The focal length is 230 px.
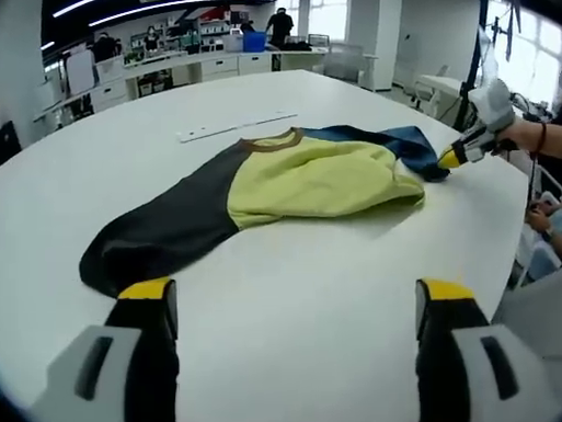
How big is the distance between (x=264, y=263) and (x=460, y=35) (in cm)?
494.4

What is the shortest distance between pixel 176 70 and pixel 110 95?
8.951 feet

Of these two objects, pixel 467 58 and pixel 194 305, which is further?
pixel 467 58

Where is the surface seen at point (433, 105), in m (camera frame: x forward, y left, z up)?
(1.852, -1.597, 1.069)

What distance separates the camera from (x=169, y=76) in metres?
3.658

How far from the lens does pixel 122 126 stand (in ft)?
1.820

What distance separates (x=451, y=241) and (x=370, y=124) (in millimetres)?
375

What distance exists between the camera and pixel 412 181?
289mm

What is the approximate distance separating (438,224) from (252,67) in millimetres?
2452

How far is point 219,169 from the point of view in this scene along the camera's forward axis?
14.30 inches

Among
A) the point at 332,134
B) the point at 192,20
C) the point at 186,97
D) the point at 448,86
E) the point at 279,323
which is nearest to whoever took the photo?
the point at 279,323

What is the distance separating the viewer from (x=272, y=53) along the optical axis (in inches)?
82.30

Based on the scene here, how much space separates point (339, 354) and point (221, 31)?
20.127ft

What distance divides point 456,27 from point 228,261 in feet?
16.500

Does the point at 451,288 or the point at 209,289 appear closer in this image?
the point at 451,288

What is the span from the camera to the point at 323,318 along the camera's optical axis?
198 millimetres

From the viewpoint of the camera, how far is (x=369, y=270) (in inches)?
9.18

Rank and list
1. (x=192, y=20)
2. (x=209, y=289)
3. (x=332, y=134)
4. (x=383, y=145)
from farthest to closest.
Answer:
(x=192, y=20) → (x=332, y=134) → (x=383, y=145) → (x=209, y=289)

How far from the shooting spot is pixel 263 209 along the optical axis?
0.289m

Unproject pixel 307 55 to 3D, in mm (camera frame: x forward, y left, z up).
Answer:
(2485, -319, 1998)

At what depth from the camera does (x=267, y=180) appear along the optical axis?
1.117 ft

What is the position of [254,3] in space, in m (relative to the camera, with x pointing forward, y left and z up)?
(4.467, 0.854, 5.683)

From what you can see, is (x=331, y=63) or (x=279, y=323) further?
(x=331, y=63)
